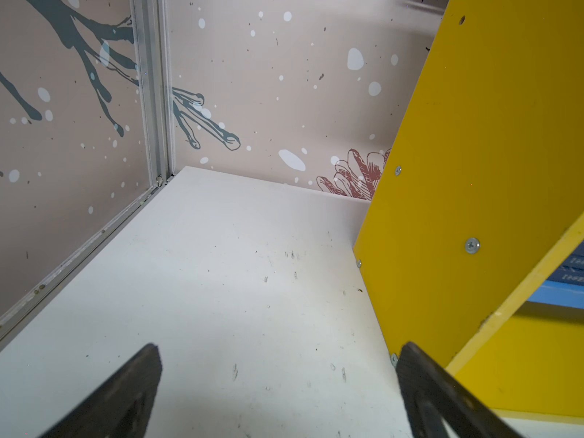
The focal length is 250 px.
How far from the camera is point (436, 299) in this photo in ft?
0.67

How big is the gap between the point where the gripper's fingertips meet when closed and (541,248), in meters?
0.14

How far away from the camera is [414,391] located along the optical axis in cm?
8.7

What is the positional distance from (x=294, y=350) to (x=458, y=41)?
0.29 meters

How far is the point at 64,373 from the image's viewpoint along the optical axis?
18.4 centimetres

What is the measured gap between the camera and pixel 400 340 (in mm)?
244

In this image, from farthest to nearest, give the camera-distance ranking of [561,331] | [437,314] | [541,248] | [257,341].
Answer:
[561,331], [257,341], [437,314], [541,248]

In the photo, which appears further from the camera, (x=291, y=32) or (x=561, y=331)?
(x=291, y=32)

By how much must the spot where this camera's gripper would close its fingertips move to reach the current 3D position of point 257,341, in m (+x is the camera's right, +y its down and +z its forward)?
(-0.027, 0.062, 0.144)

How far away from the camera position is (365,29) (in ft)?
1.38

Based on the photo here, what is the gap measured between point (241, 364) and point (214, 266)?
120 millimetres

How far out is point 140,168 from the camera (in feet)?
1.51

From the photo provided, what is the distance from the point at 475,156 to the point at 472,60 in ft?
0.24

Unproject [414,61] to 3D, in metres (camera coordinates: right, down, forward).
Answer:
(0.216, -0.262, 0.444)

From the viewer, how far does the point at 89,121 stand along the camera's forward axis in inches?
12.64

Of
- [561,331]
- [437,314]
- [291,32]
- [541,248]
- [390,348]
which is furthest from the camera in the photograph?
[291,32]

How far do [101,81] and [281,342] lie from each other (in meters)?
0.40

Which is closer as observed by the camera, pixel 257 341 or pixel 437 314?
pixel 437 314

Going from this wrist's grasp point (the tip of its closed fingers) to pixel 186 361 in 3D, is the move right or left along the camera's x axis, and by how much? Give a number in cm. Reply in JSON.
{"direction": "left", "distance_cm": 8.6}

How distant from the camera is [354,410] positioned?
0.691 feet

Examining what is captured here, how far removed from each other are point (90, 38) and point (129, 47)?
8.3 cm

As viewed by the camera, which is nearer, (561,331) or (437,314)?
(437,314)

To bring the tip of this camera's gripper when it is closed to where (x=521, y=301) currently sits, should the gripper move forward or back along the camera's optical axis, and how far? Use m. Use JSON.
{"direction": "forward", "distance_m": 0.056}

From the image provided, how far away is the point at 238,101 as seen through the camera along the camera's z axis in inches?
18.48

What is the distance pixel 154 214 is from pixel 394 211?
1.088 feet

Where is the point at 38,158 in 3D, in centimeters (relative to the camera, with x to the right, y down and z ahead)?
(-28.7, -6.4, 26.1)

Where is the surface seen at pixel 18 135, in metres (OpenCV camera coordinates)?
(-0.283, -0.080, 0.237)
